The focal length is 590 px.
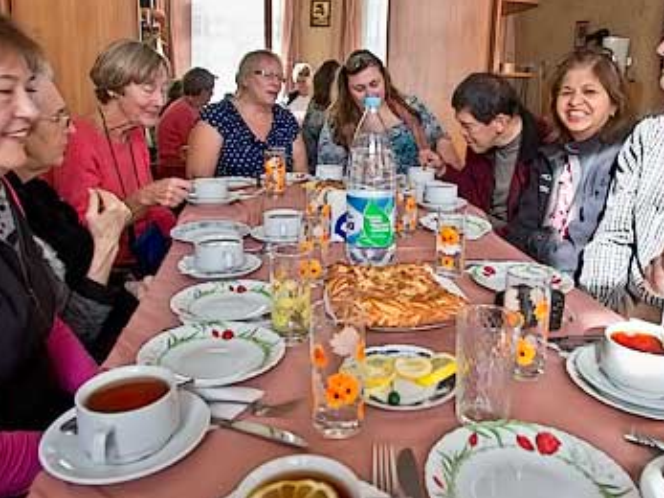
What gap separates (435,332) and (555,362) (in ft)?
0.66

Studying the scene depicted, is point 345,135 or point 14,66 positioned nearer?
point 14,66

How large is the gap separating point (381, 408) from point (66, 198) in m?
1.64

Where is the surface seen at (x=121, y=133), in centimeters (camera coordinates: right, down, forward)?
(-79, -44, 229)

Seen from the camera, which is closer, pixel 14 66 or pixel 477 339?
pixel 477 339

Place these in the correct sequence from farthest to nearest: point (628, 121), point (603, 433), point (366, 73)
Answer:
point (366, 73)
point (628, 121)
point (603, 433)

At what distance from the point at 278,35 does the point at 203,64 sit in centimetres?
73

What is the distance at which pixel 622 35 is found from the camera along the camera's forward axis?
4008 mm

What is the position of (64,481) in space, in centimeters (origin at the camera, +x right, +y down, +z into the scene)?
(-28, 24, 67)

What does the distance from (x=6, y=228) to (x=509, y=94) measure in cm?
193

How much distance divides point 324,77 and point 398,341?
9.18 ft

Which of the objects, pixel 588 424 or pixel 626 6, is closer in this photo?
pixel 588 424

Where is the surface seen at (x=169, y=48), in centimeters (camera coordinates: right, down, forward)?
(-142, -177, 522)

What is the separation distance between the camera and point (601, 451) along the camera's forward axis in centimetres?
69

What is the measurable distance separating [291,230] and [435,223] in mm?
470

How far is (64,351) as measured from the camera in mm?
1237

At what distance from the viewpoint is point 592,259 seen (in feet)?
6.13

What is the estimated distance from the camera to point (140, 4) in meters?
3.32

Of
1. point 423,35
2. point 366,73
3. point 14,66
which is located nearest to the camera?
point 14,66

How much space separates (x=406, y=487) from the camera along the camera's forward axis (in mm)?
630

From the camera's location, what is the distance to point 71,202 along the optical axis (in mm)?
2056

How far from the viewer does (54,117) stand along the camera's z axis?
157 centimetres

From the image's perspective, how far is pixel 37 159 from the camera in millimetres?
1596
